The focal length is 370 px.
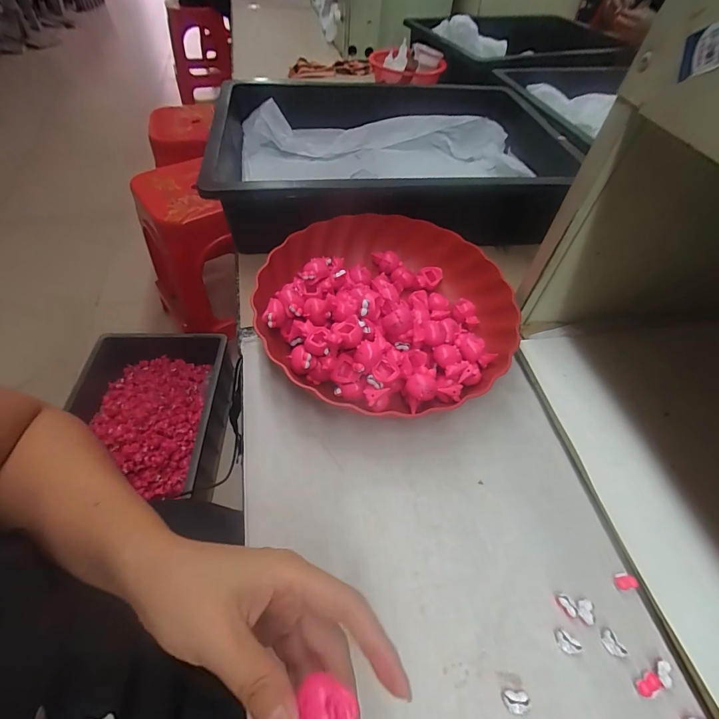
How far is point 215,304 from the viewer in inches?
60.68

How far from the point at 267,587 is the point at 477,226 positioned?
1.449 ft

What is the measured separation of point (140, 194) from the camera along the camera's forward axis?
977 mm

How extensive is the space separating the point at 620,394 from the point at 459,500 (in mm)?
265

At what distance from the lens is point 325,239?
0.409 metres

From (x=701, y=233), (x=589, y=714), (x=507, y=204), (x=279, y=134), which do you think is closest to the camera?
(x=589, y=714)

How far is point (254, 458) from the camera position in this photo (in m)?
0.292

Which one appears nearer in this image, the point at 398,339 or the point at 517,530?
the point at 517,530

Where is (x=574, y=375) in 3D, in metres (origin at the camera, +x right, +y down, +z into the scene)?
(0.224, 0.017, 0.386)

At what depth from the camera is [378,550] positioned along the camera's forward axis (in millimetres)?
260

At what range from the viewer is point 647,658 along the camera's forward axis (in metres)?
0.231

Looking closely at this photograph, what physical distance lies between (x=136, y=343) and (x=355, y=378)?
101.8 cm

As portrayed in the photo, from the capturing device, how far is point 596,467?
381 millimetres

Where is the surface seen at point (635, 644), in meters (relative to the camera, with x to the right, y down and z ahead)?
(0.176, 0.181, 0.236)

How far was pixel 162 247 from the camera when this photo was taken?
100.8 centimetres

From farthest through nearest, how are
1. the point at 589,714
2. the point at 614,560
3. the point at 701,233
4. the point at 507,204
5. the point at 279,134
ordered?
the point at 279,134 → the point at 507,204 → the point at 701,233 → the point at 614,560 → the point at 589,714

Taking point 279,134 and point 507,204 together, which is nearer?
point 507,204

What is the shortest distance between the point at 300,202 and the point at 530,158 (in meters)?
0.395

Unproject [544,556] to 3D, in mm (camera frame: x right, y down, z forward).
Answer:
(133, 141, 265)

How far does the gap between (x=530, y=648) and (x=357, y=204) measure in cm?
40.6

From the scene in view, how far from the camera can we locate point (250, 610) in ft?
0.570

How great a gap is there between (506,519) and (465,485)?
0.037 meters

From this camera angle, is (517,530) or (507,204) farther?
(507,204)
